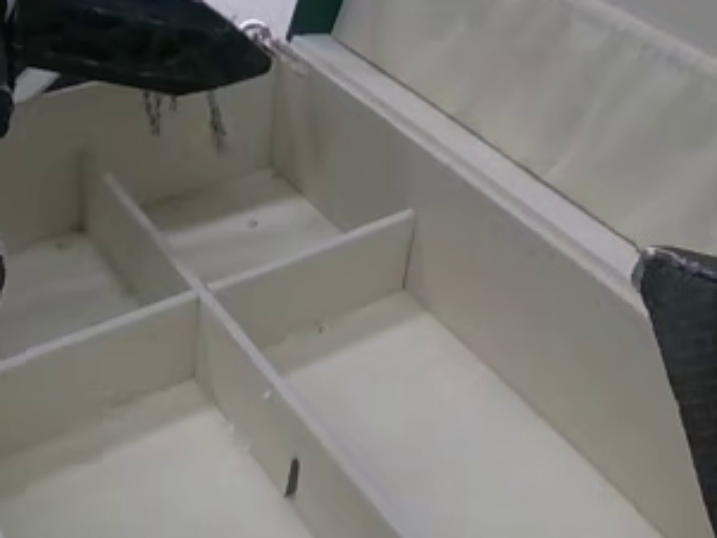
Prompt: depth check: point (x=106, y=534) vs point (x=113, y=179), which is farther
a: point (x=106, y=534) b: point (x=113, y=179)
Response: b

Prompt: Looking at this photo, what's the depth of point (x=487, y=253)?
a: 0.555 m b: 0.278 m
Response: b

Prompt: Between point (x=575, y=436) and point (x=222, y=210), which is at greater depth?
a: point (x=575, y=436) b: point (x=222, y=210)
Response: b

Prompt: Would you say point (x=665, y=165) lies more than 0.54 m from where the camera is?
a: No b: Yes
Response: a

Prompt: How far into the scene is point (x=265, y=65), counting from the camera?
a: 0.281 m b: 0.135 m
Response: a

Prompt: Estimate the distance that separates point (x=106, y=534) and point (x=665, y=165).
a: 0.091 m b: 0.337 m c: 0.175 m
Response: c

